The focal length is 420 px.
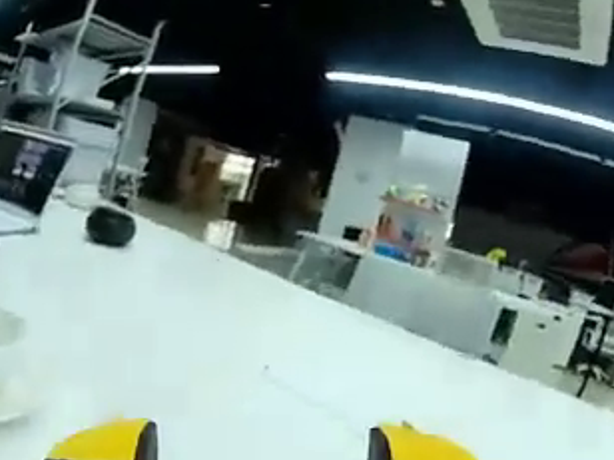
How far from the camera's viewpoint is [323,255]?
180.48 inches

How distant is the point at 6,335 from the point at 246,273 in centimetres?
89.1

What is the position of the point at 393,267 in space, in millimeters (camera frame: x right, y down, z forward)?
(262, 113, 1246)

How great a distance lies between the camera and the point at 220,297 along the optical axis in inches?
34.45

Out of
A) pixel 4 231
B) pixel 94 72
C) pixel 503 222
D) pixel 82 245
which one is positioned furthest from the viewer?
pixel 503 222

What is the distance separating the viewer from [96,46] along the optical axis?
280.5 cm

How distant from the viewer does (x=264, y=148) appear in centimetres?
581.3

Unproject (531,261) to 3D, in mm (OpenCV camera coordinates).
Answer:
(2798, 386, 4687)

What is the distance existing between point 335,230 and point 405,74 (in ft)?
8.518

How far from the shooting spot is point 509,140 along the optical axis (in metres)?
4.942

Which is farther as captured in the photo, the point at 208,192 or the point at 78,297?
the point at 208,192

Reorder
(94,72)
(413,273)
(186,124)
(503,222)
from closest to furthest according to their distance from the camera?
1. (413,273)
2. (94,72)
3. (503,222)
4. (186,124)

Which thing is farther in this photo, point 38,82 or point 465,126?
point 465,126

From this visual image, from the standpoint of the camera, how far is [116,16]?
4.171 metres

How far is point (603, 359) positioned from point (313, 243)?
369.5 cm

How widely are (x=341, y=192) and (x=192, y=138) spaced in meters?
2.273

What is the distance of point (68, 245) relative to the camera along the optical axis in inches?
34.08

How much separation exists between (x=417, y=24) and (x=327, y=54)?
1.350 meters

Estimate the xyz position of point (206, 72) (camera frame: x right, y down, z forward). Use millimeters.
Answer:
(-1378, -2230, 5508)

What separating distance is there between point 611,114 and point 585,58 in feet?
3.453

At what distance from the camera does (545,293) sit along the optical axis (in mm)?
4593

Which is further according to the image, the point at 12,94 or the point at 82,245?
the point at 12,94

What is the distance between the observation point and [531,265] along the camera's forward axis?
4.684 metres
